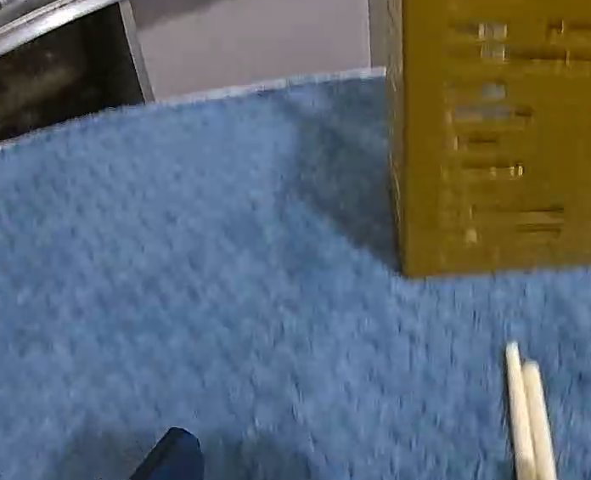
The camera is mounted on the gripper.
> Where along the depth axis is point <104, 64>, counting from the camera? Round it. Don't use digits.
Ninety-three centimetres
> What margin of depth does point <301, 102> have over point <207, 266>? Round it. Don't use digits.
Ten centimetres
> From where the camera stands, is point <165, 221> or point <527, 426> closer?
Point <527, 426>
